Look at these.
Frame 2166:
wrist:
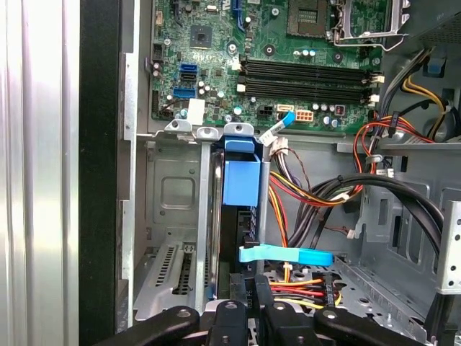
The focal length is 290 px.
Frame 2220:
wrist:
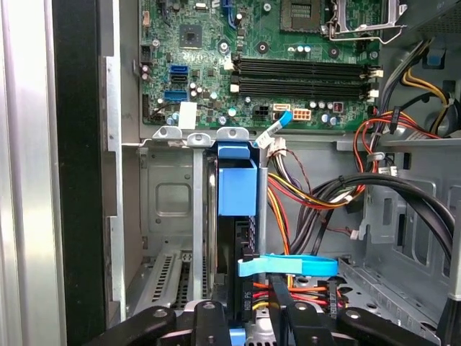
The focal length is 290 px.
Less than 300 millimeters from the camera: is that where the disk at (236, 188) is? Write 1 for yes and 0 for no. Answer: 1
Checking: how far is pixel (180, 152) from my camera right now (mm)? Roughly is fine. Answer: 302 millimeters, roughly.
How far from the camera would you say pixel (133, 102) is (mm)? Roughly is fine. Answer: About 260 millimeters.
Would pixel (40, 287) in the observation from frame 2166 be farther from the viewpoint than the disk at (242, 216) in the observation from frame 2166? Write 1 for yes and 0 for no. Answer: 1
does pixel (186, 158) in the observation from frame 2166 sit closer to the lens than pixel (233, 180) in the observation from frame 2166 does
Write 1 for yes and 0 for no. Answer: 0
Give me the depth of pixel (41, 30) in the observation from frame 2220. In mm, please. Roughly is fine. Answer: 281 millimeters or so.
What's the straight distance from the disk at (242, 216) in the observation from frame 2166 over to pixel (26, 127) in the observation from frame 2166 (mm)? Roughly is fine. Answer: Around 272 millimeters.
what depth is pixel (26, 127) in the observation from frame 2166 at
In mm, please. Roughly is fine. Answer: Depth: 302 millimeters.
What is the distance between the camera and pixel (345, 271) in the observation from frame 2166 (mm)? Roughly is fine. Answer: The depth is 301 millimeters.
